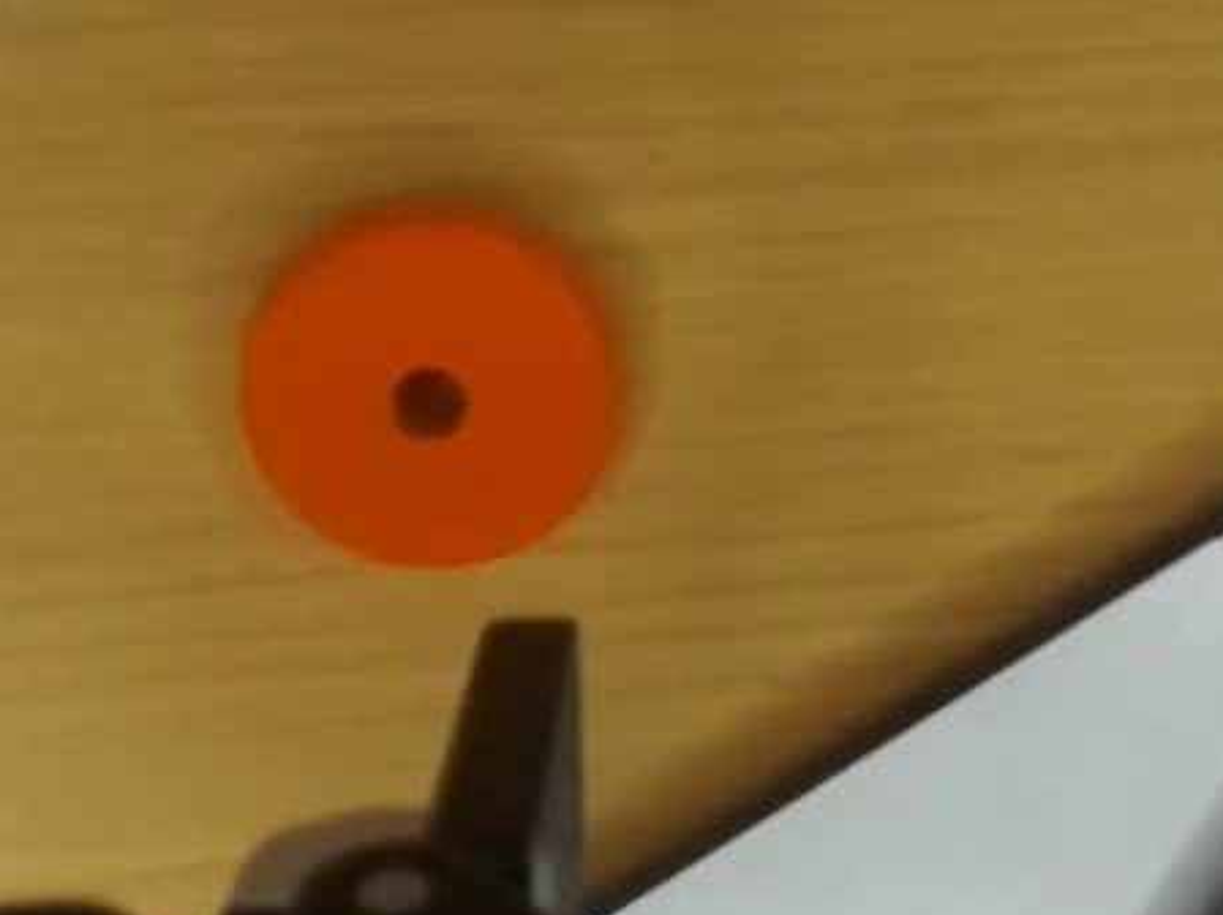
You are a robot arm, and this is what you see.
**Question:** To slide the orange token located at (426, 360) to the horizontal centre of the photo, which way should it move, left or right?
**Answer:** right

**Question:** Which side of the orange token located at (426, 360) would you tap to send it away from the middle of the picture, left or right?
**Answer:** right

